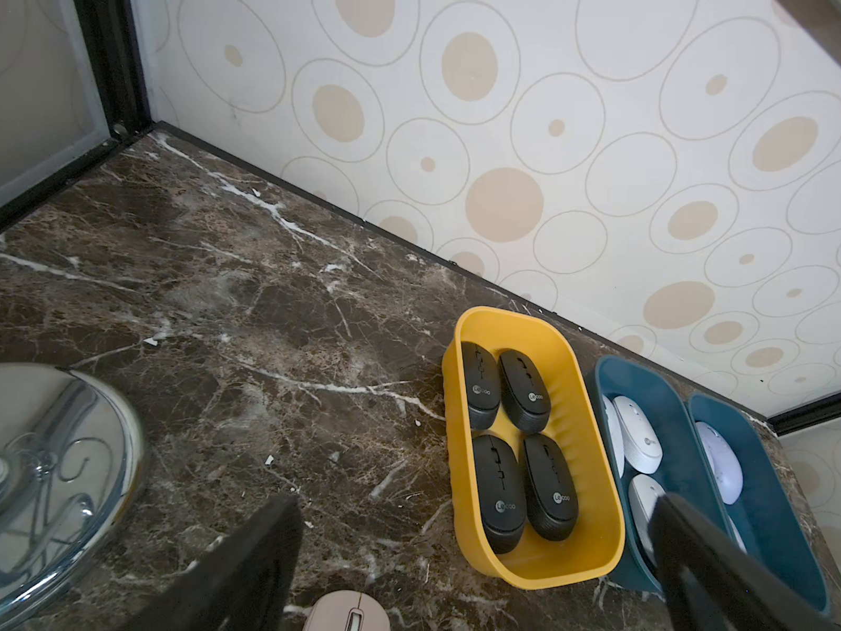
**Question:** Is the yellow plastic storage bin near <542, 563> at a distance of less than 0.4 m from the tips of the gripper fingers? Answer yes or no.
**Answer:** yes

**Question:** Tell me how far into the scene the matte black oval wireless mouse near <496, 469> sits, measured from the camera. Report lengths in metres. Round it. Just the number.
**Answer:** 0.34

**Question:** do i go right to grab the matte black oval wireless mouse near <496, 469>? Answer yes or no.
**Answer:** yes

